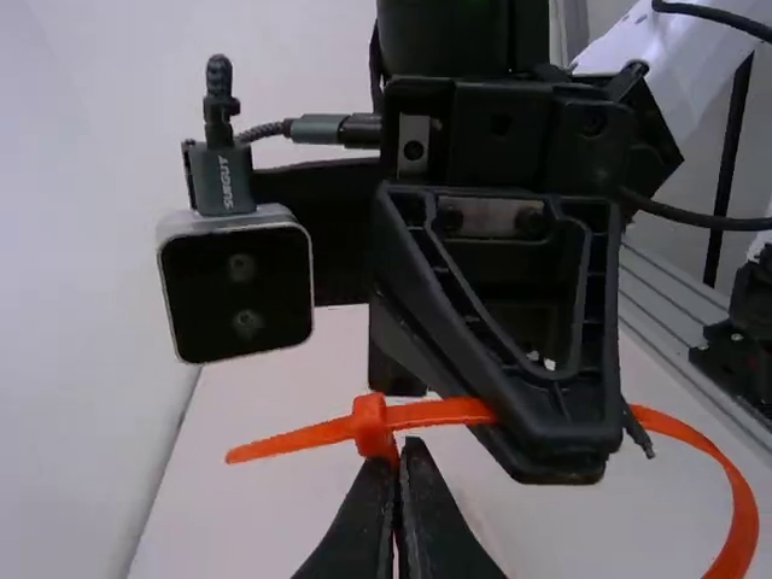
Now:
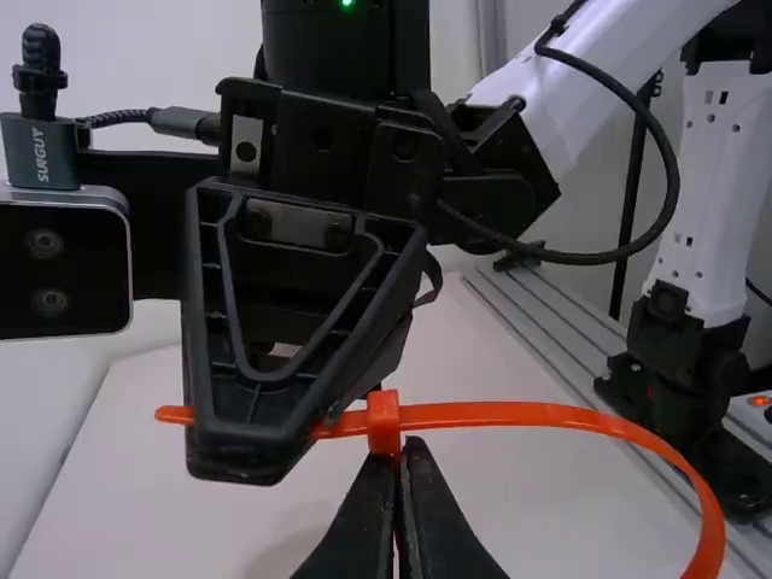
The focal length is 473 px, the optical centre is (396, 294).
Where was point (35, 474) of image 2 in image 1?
[160, 435]
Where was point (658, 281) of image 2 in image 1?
[767, 245]
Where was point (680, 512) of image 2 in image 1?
out of view
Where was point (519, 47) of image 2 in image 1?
[600, 2]
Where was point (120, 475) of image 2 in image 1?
[229, 438]
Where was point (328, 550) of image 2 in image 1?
on the gripper
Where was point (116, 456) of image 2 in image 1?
[224, 421]
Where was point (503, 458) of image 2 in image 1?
hidden
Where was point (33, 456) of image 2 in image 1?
[157, 419]
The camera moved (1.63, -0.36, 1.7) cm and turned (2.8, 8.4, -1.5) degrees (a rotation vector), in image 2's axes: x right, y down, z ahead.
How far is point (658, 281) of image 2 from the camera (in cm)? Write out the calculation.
Same point in image 1: (767, 245)
Lens distortion: small
Without the rotation = (767, 245) rotated by (-2.8, -8.4, 1.5) degrees = (666, 280)
Shift in x = 666 - 658 = 8 px, too small to triangulate
Estimated depth: about 40.6 cm
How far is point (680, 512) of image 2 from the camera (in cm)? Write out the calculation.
Same point in image 1: out of view, so can't triangulate
Estimated depth: about 44.3 cm
